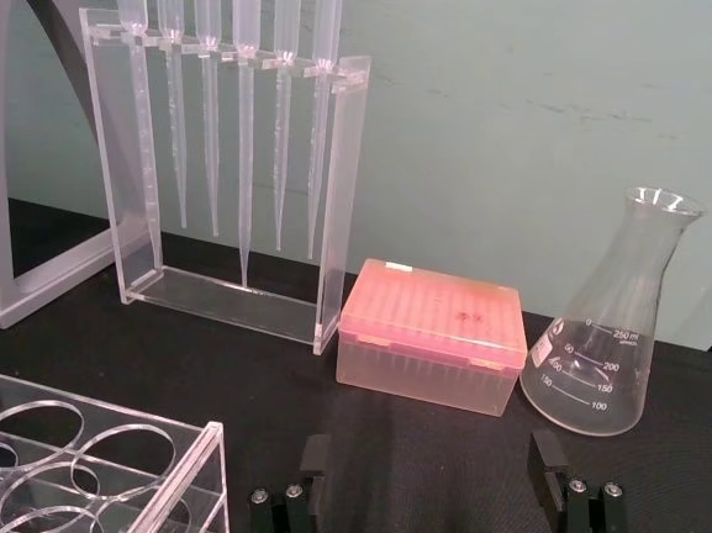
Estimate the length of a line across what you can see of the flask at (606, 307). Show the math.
Physical size ≈ 15.7 cm
Opposite edges: (570, 431), (643, 187)
Apparent size = √((643 - 570)² + (431 - 187)²) = 255 px
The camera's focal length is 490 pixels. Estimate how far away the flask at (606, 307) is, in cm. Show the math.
Distance = focal length × physical size / apparent size = 490 × 15.7 / 255 = 30.2 cm
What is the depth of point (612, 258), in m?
0.289
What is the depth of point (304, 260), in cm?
79.7
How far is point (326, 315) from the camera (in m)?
0.340
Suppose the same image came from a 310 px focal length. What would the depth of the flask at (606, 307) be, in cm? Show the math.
Distance = focal length × physical size / apparent size = 310 × 15.7 / 255 = 19.1 cm
